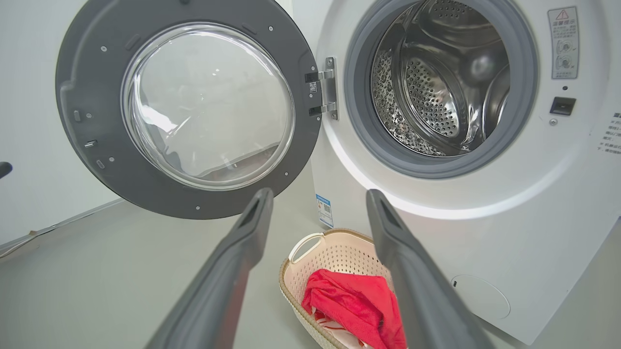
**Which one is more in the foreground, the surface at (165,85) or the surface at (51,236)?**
surface at (165,85)

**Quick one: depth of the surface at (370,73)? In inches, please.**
20.6

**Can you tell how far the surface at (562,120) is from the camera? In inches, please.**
11.5

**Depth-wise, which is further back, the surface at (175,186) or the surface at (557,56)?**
surface at (175,186)

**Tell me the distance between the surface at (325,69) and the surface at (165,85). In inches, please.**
12.7

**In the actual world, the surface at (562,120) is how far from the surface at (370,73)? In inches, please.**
13.7

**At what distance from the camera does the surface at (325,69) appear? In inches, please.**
20.7

